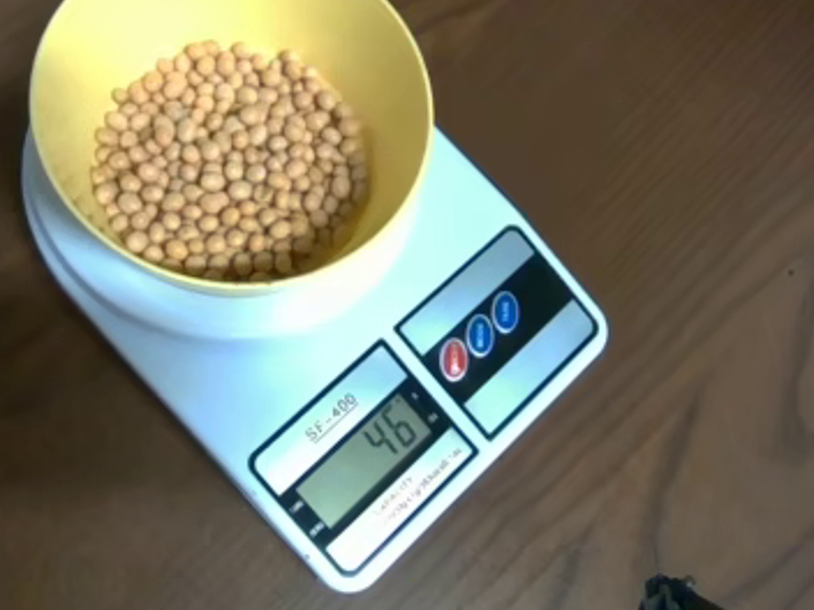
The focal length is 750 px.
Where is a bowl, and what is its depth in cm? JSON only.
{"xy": [158, 1], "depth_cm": 24.4}
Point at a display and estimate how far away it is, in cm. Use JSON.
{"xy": [389, 435], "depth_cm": 27.0}
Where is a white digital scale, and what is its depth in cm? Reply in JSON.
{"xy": [354, 393], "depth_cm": 26.9}
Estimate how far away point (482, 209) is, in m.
0.293
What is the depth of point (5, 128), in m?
0.298
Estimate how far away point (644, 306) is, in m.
0.318
